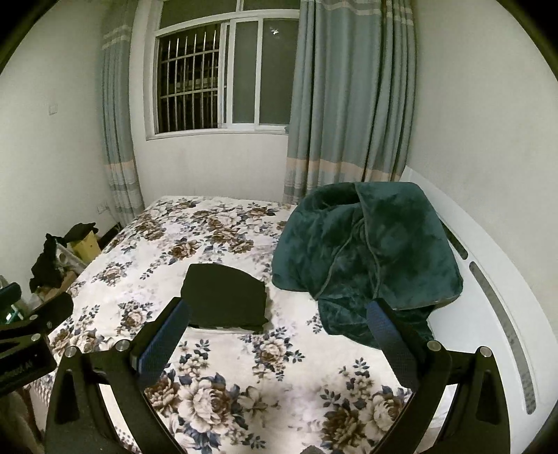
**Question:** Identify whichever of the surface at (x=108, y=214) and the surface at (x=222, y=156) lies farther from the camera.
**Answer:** the surface at (x=108, y=214)

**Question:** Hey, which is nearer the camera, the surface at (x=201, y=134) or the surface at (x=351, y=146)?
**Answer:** the surface at (x=351, y=146)

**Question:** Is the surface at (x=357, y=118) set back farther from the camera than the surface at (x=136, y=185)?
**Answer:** no

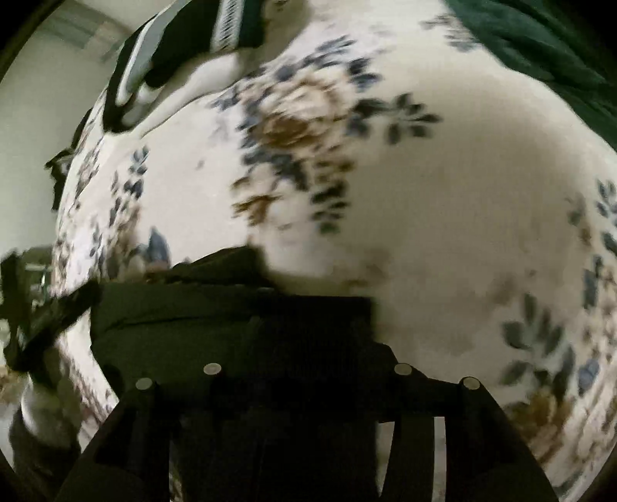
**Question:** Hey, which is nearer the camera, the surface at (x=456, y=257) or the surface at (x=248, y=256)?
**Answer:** the surface at (x=456, y=257)

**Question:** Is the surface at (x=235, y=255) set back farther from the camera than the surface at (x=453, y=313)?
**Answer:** yes

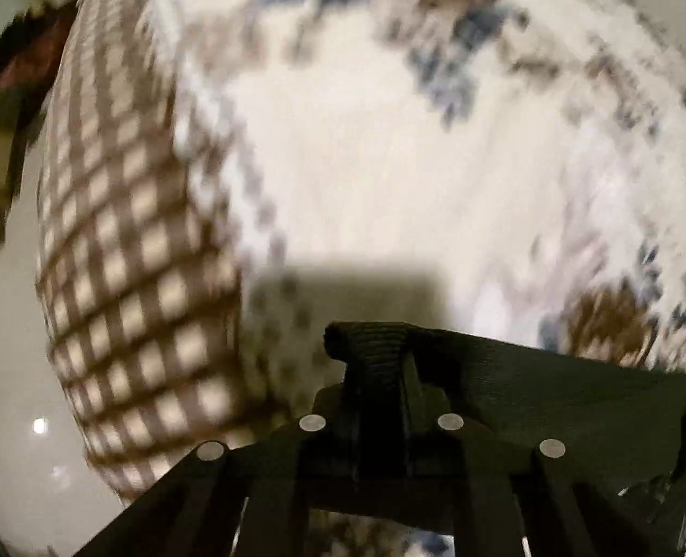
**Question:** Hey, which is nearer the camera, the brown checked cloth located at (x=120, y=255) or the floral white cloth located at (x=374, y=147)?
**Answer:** the brown checked cloth

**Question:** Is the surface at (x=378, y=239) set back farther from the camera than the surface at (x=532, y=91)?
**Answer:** no

